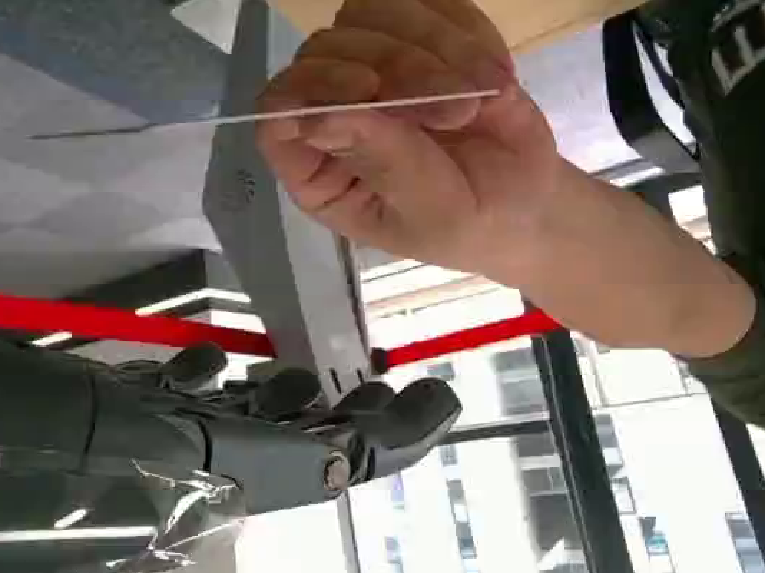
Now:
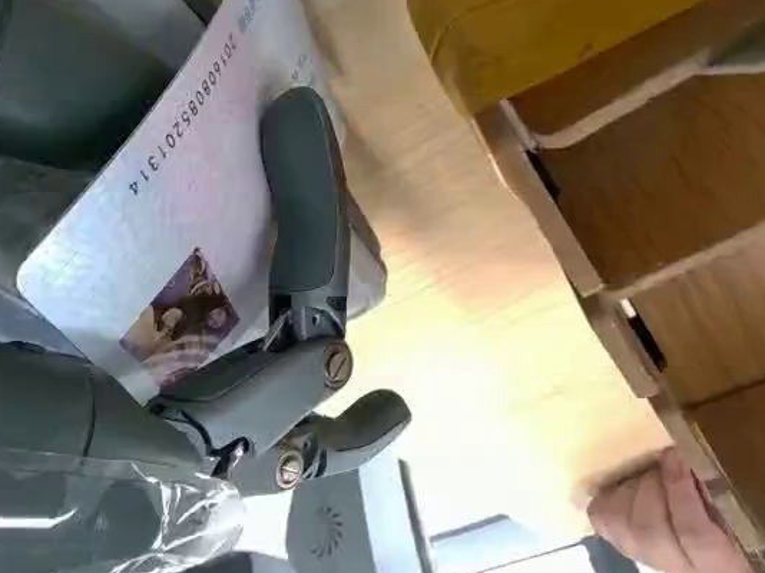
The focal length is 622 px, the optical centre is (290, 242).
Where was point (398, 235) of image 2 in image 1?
out of view
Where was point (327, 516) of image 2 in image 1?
[240, 177]
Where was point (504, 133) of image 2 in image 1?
moved
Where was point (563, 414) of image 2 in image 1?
out of view
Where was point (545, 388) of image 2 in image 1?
out of view
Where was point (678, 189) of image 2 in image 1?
out of view
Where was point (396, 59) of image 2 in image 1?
out of view
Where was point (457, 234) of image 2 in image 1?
out of view
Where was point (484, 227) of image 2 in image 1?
out of view
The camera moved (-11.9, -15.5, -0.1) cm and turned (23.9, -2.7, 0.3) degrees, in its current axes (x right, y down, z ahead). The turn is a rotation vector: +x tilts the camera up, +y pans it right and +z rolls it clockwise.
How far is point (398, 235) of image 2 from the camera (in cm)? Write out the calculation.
In image 1: out of view, so can't triangulate
Estimated depth ~ 20.9 cm
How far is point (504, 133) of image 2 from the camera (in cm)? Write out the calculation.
In image 1: it moved, so can't triangulate
Estimated depth ~ 8.9 cm
